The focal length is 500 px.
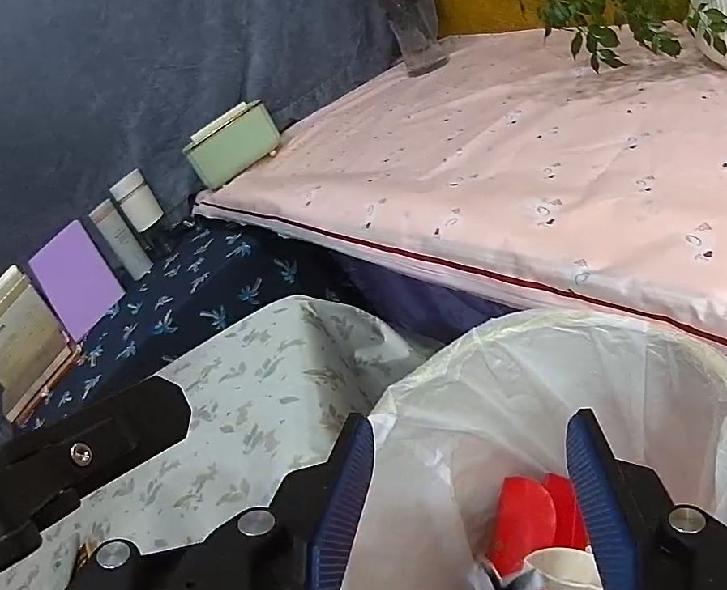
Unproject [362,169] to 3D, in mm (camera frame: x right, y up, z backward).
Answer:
(-4, 168, -663)

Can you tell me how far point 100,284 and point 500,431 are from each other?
3.149ft

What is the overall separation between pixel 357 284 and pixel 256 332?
45.9 cm

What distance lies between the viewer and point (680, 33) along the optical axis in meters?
0.431

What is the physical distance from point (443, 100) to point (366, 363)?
463 millimetres

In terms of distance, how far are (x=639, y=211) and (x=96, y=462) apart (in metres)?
0.348

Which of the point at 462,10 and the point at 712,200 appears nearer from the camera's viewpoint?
the point at 712,200

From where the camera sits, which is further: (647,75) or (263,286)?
(263,286)

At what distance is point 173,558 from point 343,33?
126.0cm

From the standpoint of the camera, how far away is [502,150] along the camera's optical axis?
508 mm

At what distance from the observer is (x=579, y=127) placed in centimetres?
47.0

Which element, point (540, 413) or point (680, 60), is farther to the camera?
point (680, 60)

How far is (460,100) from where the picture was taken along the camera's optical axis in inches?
28.62

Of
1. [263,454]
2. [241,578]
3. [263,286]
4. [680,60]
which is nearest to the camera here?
[241,578]

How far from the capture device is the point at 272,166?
94.2 cm

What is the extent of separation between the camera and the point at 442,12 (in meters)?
1.082

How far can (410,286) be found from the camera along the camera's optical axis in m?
0.829

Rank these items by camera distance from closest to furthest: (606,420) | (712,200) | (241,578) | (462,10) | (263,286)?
(241,578)
(712,200)
(606,420)
(263,286)
(462,10)

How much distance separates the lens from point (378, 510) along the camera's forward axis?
0.963 ft

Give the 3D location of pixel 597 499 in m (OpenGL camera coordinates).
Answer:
(0.045, -0.041, -0.086)

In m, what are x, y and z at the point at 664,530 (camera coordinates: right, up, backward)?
(0.048, -0.040, -0.065)

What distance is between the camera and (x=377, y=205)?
0.500 m

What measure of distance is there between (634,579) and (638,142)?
436mm
